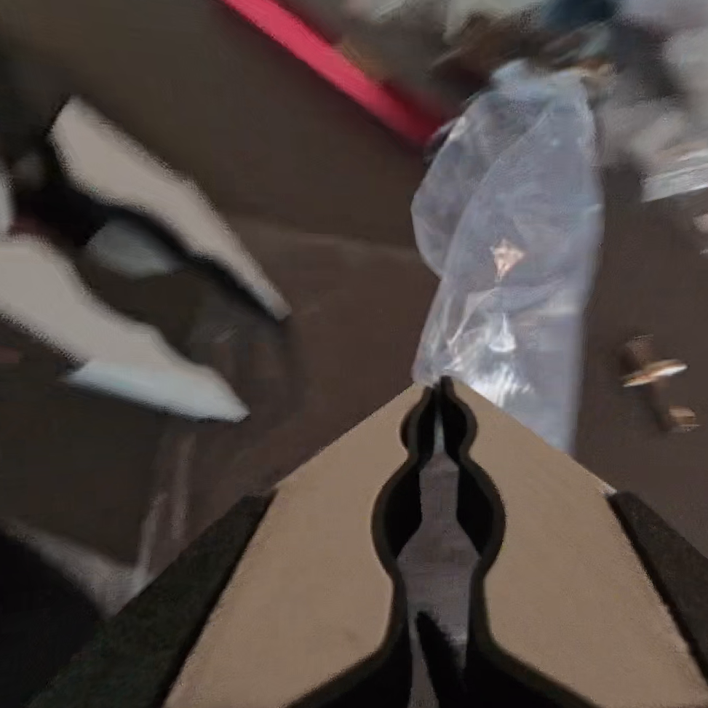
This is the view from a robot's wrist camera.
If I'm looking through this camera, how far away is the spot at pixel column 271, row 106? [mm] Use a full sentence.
From the lens, the spot at pixel column 271, row 106 is about 322 millimeters away.
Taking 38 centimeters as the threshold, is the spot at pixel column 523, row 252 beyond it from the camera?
No
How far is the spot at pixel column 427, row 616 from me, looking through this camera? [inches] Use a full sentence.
In this image, the depth of the spot at pixel column 427, row 616 is roughly 8.6 inches.
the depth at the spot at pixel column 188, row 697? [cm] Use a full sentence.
The distance between the lens and the spot at pixel column 188, row 697 is 6.4 centimeters.
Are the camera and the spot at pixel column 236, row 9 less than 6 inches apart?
No
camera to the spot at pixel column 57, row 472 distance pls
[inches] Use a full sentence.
The camera sees the spot at pixel column 57, row 472 at a depth of 10.0 inches.
